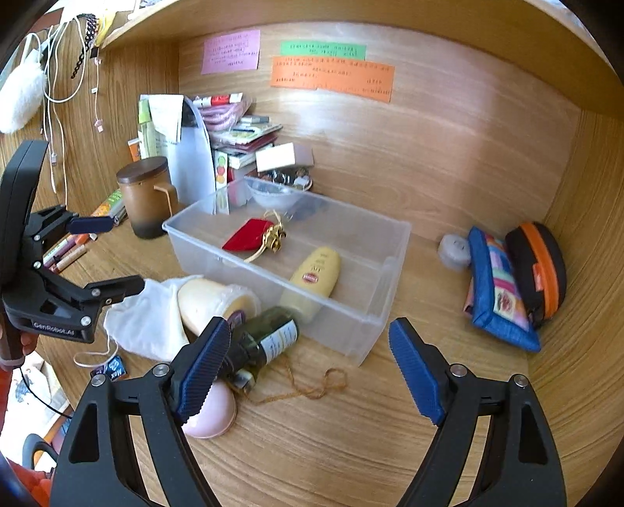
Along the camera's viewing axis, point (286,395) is 19 cm out.
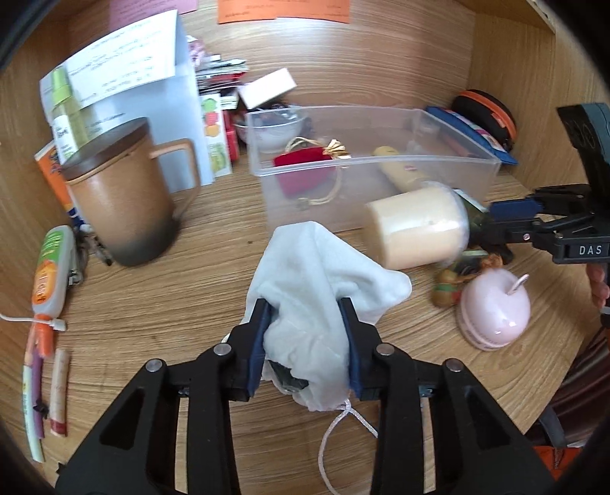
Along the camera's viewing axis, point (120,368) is 12 cm out.
